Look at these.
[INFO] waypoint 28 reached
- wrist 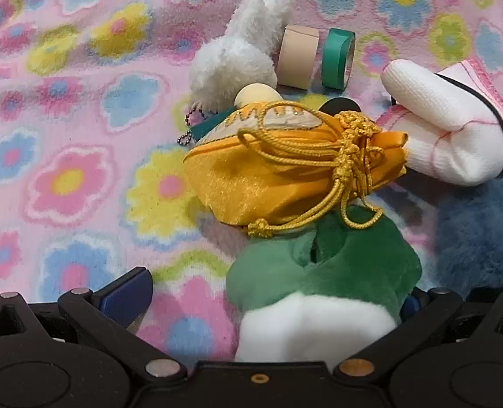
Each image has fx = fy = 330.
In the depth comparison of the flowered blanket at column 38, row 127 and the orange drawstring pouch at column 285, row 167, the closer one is the orange drawstring pouch.
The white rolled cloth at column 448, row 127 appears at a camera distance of 12.5 cm.
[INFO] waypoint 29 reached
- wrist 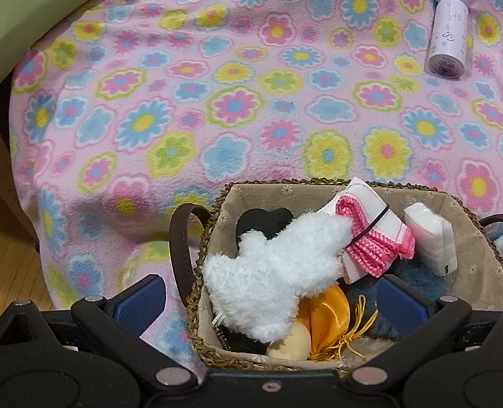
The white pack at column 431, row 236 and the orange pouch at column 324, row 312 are 11.3 cm apart.
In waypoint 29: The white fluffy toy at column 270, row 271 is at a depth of 20.1 cm.
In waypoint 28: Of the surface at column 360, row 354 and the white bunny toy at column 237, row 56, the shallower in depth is the surface at column 360, row 354.
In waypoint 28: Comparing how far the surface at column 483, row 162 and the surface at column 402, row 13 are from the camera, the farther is the surface at column 402, row 13.
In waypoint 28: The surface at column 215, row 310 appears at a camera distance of 13.5 cm.
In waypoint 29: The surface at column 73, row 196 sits 31.9 cm from the camera.
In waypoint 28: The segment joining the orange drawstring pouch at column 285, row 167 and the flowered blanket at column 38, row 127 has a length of 20.1 cm.
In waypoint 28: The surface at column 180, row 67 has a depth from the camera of 24.4 cm.
